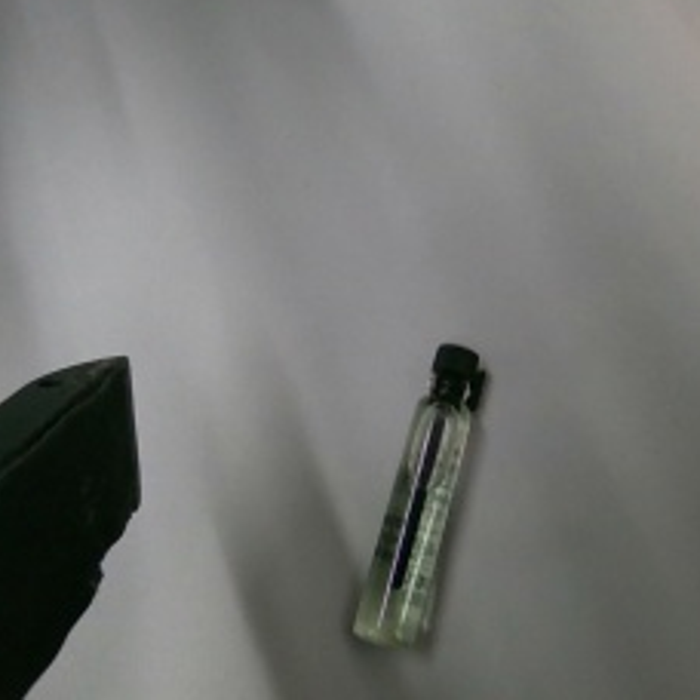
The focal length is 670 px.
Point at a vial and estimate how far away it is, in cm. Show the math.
Position in the image: (394, 609)
Edges: (386, 643), (469, 351)
Span in pixels = √((469 - 386)² + (643 - 351)²) = 304 px
Actual span ≈ 5.1 cm
Distance = focal length × actual span / span in pixels = 670 × 5.1 / 304 = 11.2 cm
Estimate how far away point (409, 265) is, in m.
0.136
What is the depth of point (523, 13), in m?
0.158
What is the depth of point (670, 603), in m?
0.113
